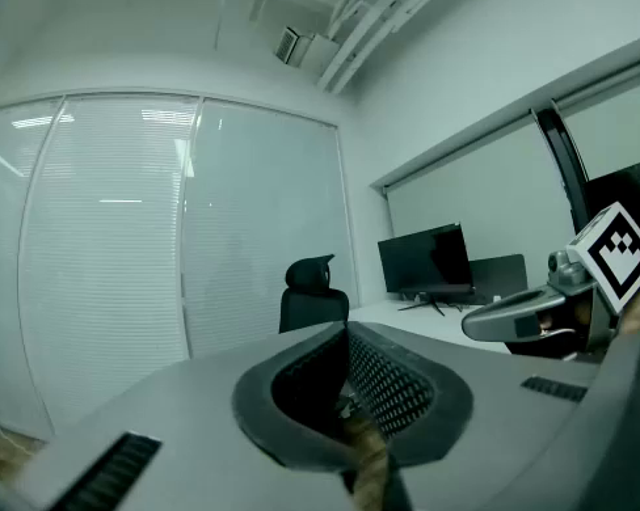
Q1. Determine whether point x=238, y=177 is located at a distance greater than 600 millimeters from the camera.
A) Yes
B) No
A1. A

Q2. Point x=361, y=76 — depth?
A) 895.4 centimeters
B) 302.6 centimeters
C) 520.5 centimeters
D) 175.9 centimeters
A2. D

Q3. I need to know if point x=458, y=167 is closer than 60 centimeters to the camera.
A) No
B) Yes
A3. A

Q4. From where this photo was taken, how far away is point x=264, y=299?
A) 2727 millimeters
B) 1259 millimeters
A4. B

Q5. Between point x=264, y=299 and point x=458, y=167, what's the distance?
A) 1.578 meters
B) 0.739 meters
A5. A

